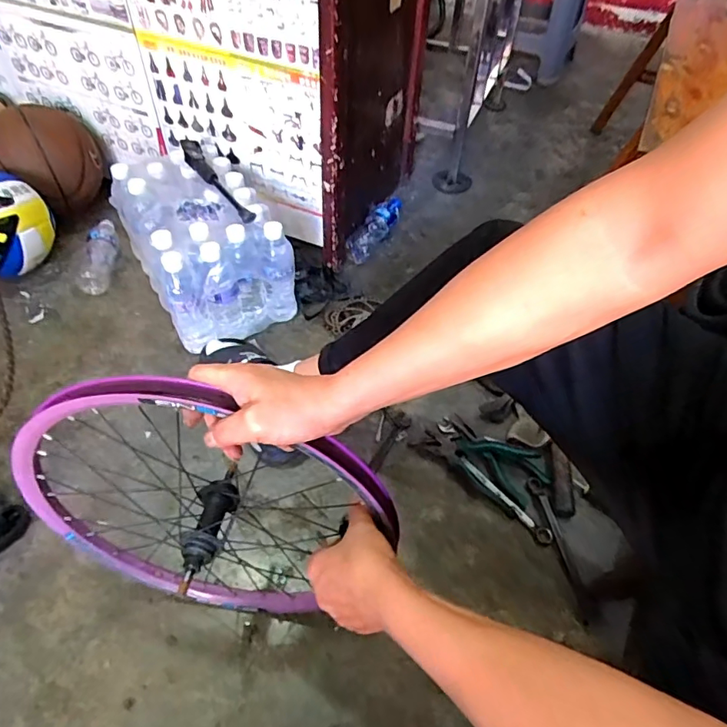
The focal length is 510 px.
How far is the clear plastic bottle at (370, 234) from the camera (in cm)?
120.7
